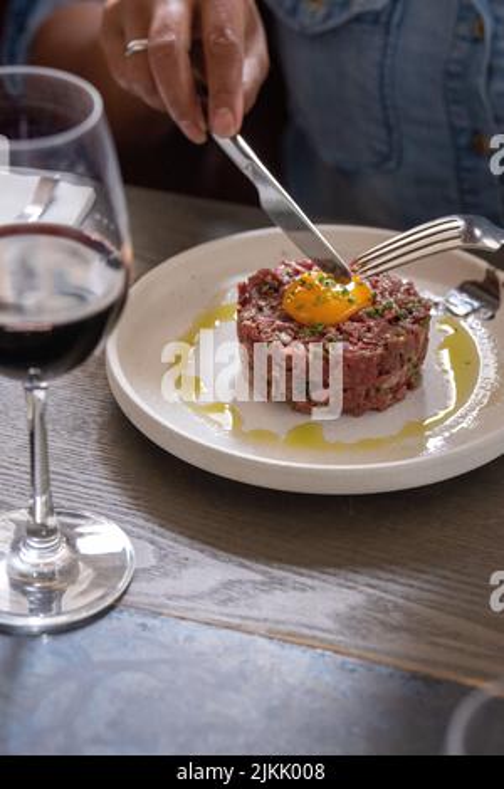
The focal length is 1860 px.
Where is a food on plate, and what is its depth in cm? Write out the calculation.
Position in the image: (343, 319)
Edges: (239, 294), (424, 360)
Size in the image = sqrt((424 - 239)^2 + (360 - 294)^2) = 196 px
True size ≈ 9.6 cm
Distance from the camera = focal length * true size / size in the image = 1860 * 9.6 / 196 = 91.1 cm
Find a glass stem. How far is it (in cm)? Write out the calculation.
Position in the image: (39, 470)
Edges: (34, 371), (46, 549)
Size in the image = sqrt((46 - 34)^2 + (549 - 371)^2) = 178 px
True size ≈ 7.5 cm
Distance from the camera = focal length * true size / size in the image = 1860 * 7.5 / 178 = 78.4 cm
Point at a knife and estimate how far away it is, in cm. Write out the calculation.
Position in the image: (284, 209)
Edges: (215, 135), (345, 281)
Size in the image = sqrt((345 - 215)^2 + (281 - 135)^2) = 195 px
True size ≈ 10.0 cm
Distance from the camera = focal length * true size / size in the image = 1860 * 10.0 / 195 = 95.4 cm
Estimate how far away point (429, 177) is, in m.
1.207
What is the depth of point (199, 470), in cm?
86.5
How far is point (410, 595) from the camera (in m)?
0.799
